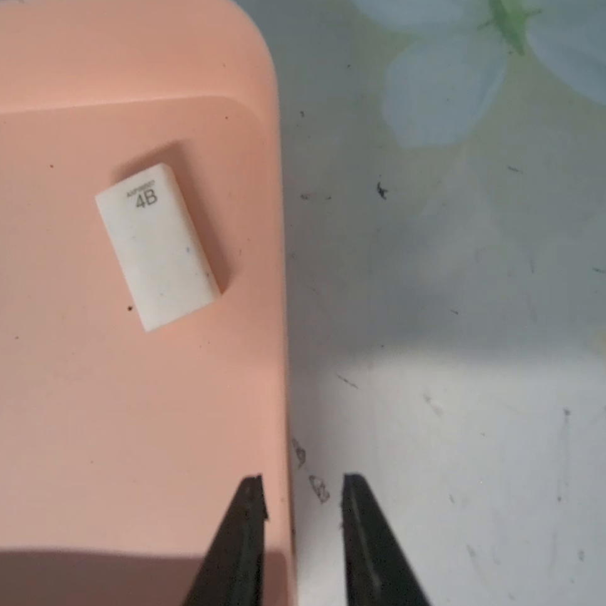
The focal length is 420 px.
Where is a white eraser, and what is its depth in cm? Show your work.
Location: (146, 220)
Edges: (129, 177), (183, 315)
Span in the image = √((183 - 129)² + (315 - 177)²) = 148 px
Real span ≈ 4.7 cm
Distance from the camera = focal length · real span / span in the image = 420 · 4.7 / 148 = 13.3 cm
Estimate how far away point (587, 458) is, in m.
0.132
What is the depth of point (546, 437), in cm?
13.3
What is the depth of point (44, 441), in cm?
14.7
